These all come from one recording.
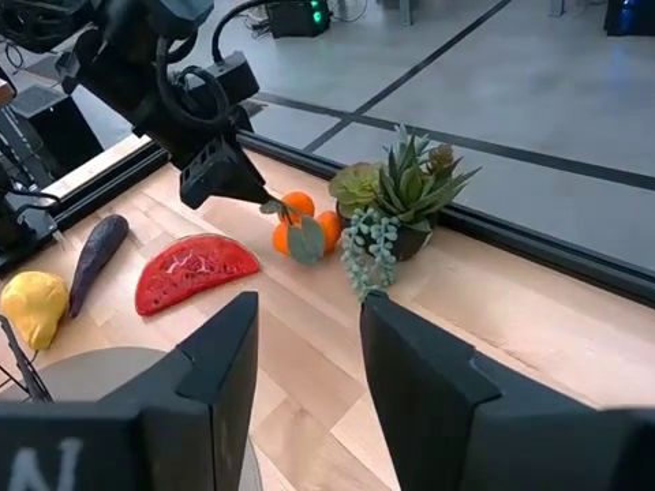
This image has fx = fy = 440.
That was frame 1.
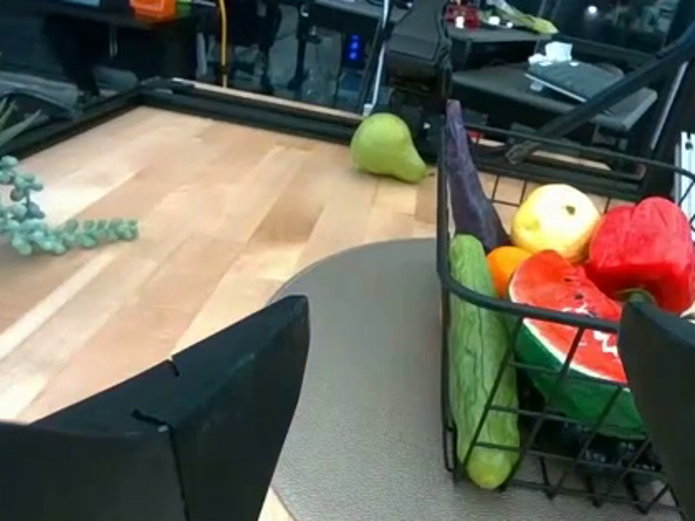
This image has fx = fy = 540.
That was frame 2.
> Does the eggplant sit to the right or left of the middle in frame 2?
Right.
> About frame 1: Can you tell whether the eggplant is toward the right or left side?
Left.
